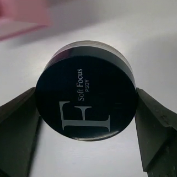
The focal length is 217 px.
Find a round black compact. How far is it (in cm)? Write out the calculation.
Location: (86, 99)
Edge pixels: (48, 64), (128, 124)
Apparent size = sqrt((128 - 48)^2 + (124 - 64)^2) = 100 px
True size: about 6.1 cm
Distance = focal length * true size / apparent size = 217 * 6.1 / 100 = 13.2 cm
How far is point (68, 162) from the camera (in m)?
0.350
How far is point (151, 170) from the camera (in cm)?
9.9
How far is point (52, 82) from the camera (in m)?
0.128
